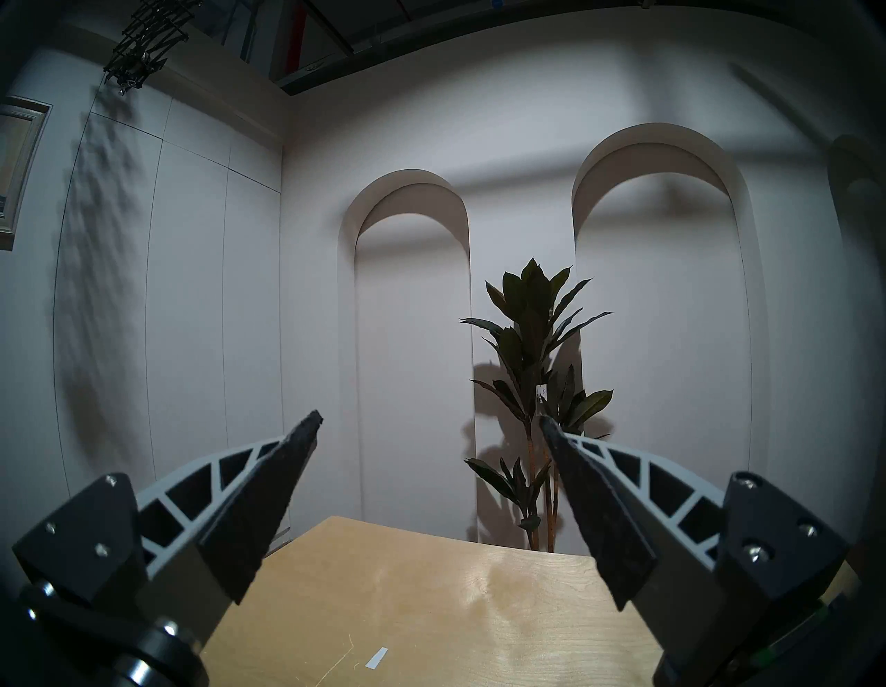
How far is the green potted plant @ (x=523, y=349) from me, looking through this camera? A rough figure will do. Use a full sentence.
The camera depth at the green potted plant @ (x=523, y=349) is 134 cm.
